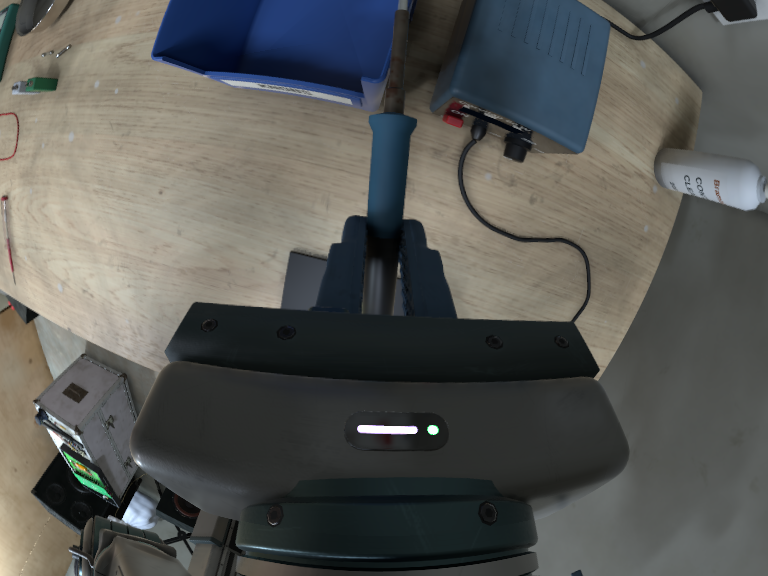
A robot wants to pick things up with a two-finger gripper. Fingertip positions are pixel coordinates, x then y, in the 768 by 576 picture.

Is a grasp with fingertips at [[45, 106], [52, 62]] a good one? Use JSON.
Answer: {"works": true}

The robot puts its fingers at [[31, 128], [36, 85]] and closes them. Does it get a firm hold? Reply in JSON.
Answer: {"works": false, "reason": "misses"}

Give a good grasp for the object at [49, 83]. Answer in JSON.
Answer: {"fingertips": [[42, 99], [48, 71]]}

